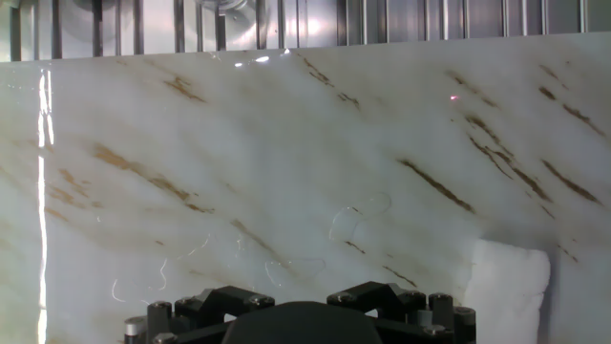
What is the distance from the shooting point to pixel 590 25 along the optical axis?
0.433 metres

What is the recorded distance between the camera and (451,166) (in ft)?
1.407

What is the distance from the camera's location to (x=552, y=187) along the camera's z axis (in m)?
0.431

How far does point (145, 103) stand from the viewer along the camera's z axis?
423mm

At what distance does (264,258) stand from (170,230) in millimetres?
96

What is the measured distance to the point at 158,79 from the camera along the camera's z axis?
42.3 cm

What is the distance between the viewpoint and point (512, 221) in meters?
0.430

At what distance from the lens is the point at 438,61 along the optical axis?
16.87 inches

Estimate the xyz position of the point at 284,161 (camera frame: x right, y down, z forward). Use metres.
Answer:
(-0.023, -0.006, 0.426)

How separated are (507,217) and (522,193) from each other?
2.8 centimetres

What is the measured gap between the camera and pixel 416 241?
0.428 m

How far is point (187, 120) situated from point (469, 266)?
0.313 m

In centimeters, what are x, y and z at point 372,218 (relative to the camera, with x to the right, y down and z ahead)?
(6.4, 5.0, 42.7)

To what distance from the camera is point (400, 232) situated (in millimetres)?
428

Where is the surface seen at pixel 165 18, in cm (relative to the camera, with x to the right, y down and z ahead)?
(-14.1, -14.7, 42.7)

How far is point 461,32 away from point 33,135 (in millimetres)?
431

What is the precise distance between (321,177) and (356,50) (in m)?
0.130

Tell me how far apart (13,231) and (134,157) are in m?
0.137
